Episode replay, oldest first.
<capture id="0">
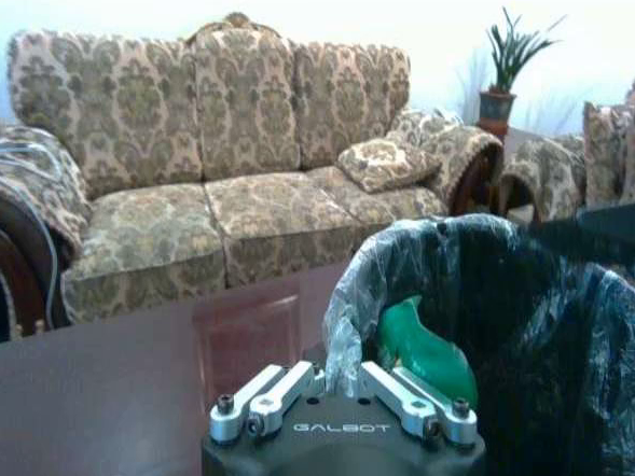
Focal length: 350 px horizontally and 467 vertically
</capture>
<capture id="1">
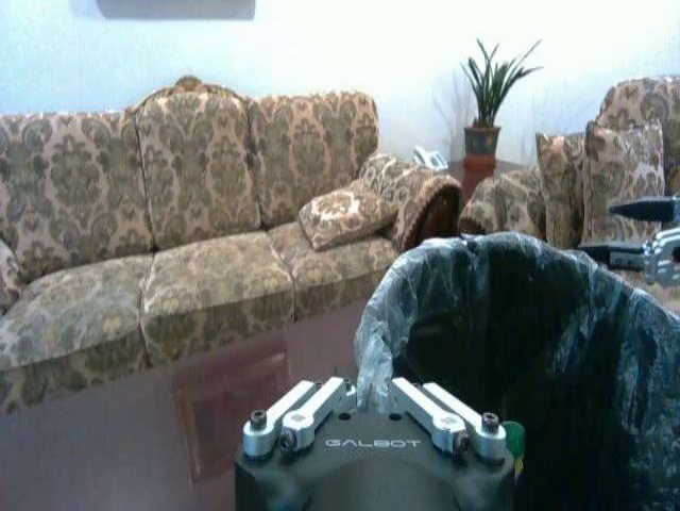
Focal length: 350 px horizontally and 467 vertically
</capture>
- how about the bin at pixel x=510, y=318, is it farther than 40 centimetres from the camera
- nope
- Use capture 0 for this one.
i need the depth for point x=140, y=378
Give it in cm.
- I'd estimate 70.6 centimetres.
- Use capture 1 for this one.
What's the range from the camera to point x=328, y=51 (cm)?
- Approximately 218.6 centimetres.
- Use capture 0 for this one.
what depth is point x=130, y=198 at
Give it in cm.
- Its depth is about 153.5 centimetres.
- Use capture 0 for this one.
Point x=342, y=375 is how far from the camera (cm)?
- The camera is 18.8 centimetres from point x=342, y=375.
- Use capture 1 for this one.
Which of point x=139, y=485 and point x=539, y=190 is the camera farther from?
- That would be point x=539, y=190.
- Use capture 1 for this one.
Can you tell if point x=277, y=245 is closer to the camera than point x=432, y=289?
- nope
